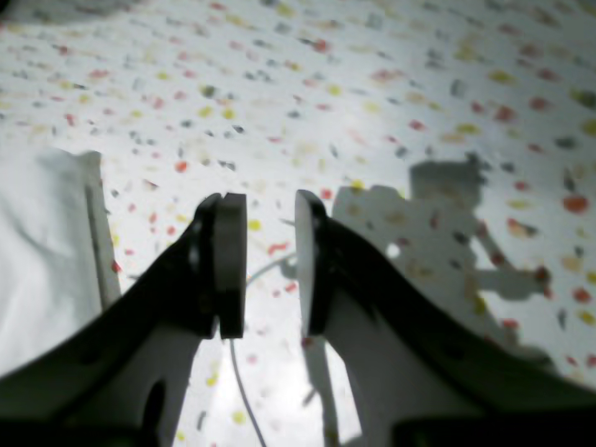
Camera-to-point [544, 115] range? No need to be exact. Answer: Depth: 27cm.
Does the camera see point [164, 359] at a greater distance than point [63, 182]? (yes/no) Answer: No.
Work out how far point [68, 226] is from the camera's viewpoint. No need to be exact. Answer: I'd estimate 30cm.
What distance separates point [221, 408] from the camera? No need to be exact. Answer: Approximately 25cm.
